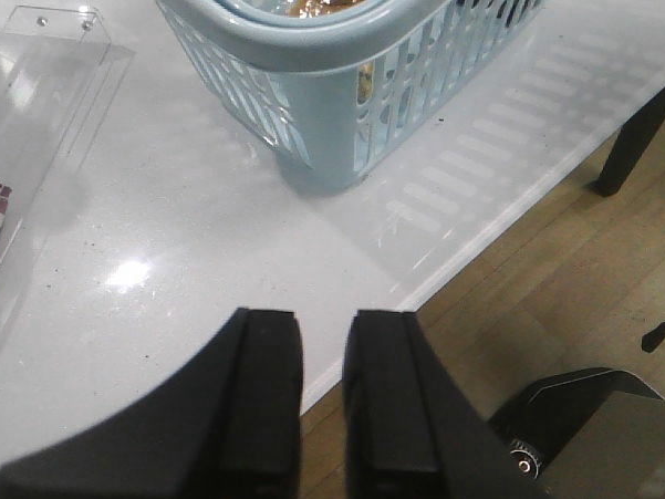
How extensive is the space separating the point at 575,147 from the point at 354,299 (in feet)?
0.647

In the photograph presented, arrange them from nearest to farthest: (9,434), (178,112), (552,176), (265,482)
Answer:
(265,482) < (9,434) < (552,176) < (178,112)

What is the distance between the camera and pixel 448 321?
3.955 feet

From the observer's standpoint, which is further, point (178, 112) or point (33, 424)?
point (178, 112)

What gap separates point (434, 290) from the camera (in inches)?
14.36

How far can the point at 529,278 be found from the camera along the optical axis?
123.1 cm

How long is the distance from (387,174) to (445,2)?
17.1 centimetres

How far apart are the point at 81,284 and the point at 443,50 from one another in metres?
0.292

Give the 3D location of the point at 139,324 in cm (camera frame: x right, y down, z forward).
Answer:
(-13.1, 5.1, 37.1)

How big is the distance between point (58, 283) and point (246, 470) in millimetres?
363

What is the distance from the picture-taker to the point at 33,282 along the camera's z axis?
39.0 centimetres

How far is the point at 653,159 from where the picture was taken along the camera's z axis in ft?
4.341

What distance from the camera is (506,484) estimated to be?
0.233 ft

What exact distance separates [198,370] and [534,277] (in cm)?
123.6

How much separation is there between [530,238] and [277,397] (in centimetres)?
127.1

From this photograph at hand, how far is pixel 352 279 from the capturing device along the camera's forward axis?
37.1 cm

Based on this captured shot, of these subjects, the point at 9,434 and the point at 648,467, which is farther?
the point at 648,467

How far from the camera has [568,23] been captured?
442mm

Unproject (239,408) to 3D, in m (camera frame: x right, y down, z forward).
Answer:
(-0.015, 0.025, 0.087)

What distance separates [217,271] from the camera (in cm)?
38.2

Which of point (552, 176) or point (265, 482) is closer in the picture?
point (265, 482)

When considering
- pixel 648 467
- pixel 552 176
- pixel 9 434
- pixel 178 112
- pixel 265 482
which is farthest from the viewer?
pixel 648 467

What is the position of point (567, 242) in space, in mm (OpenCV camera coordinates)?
(537, -16, 1258)
